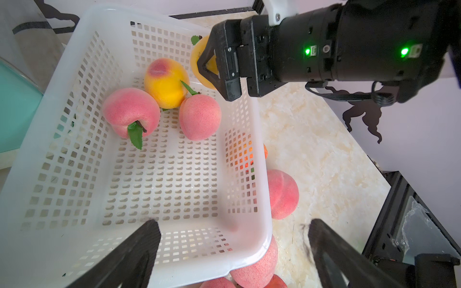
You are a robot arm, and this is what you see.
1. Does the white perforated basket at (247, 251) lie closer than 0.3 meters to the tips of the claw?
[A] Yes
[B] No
[A]
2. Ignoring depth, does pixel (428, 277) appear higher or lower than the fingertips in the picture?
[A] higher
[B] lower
[B]
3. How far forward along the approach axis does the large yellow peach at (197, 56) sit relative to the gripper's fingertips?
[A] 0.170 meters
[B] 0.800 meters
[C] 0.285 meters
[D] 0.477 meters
[A]
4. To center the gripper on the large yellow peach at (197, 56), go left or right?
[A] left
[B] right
[A]
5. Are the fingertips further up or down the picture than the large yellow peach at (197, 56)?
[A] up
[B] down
[B]
